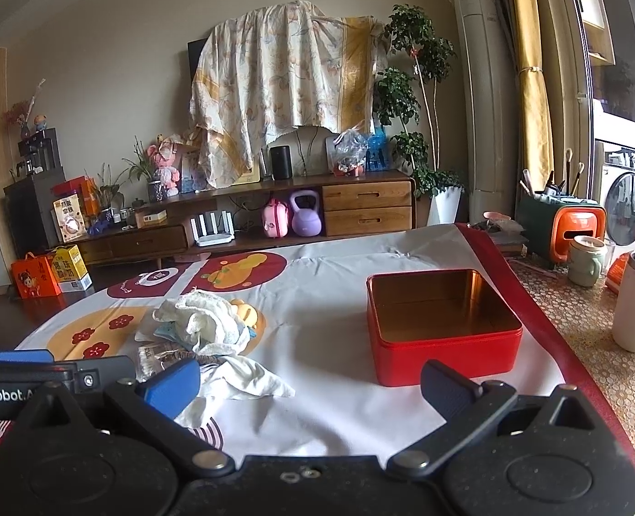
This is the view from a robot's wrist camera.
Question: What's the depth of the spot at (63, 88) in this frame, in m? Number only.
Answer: 1.85

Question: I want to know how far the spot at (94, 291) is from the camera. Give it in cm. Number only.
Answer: 194

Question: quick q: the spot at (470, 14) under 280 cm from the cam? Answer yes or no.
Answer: Yes.

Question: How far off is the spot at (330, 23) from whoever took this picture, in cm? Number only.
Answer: 173

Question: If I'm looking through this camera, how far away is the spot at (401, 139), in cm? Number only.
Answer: 190

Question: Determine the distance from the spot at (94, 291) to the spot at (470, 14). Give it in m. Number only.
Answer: 2.90

